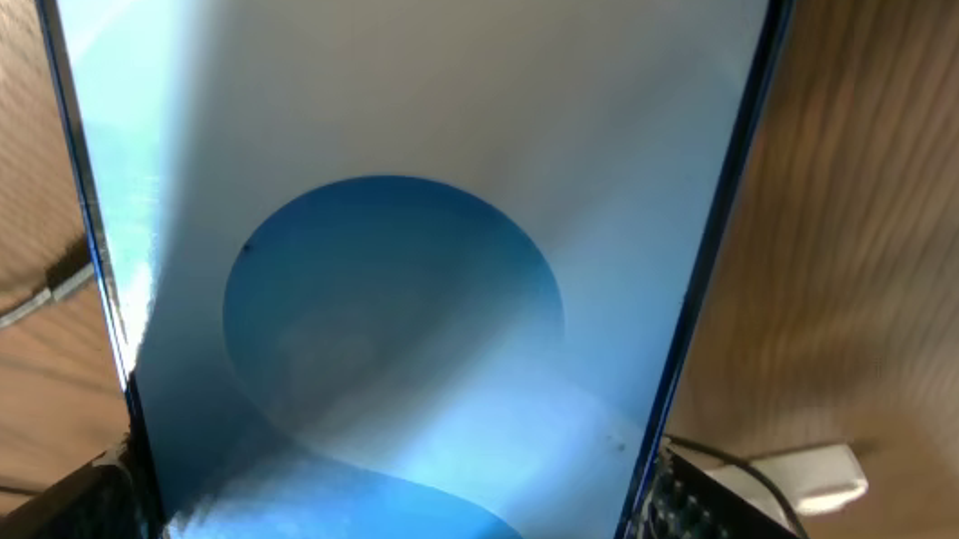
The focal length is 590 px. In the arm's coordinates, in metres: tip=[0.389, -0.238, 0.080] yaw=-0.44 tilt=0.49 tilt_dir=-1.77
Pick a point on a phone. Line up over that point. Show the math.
Phone: at (409, 136)
Where the gripper would land: (390, 478)
Offset right in the image ≈ 0.005 m
Offset up in the image ≈ 0.051 m
Image right, in the arm's axes = (cos(yaw), sin(yaw)) = (cos(-0.44), sin(-0.44)) = (0.905, -0.426)
Image up, in the arm's axes = (-sin(yaw), cos(yaw)) = (0.426, 0.905)
Move = offset right × image right + offset up × image up = 0.005 × (0.905, -0.426) + 0.051 × (0.426, 0.905) = (0.026, 0.044) m
Goal = tip + move = (0.389, -0.238) + (0.026, 0.044) = (0.415, -0.194) m
Distance to move = √(0.026² + 0.044²) = 0.051 m
Lined up before the move (within 0.02 m)? 0.051 ≥ 0.02, so no
